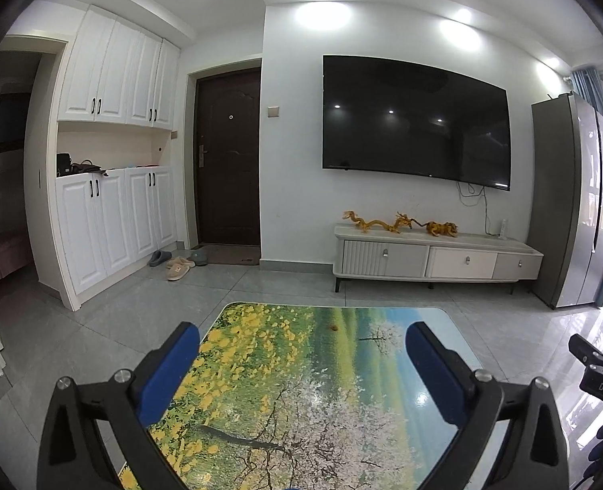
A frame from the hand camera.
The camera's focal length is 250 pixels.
the spot at column 253, row 245 z-depth (metres) ... 2.66
depth reading for the spot at column 427, row 149 (metres) ... 1.52
camera range to the spot at column 418, row 129 (metres) ... 1.48
